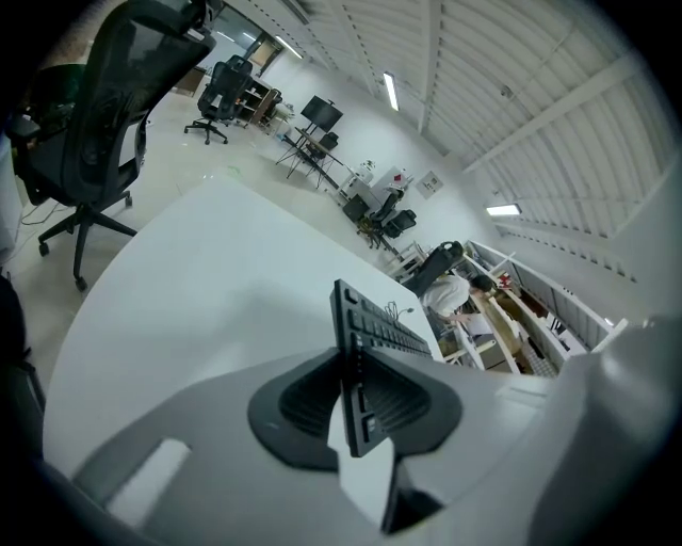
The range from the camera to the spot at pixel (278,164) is 8.3 ft.
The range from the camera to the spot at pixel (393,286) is 1.8 ft.
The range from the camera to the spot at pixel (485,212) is 10.5 ft.
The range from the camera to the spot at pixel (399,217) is 11.9 ft.
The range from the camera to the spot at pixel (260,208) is 1.0 ft.
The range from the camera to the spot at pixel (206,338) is 0.4 ft.
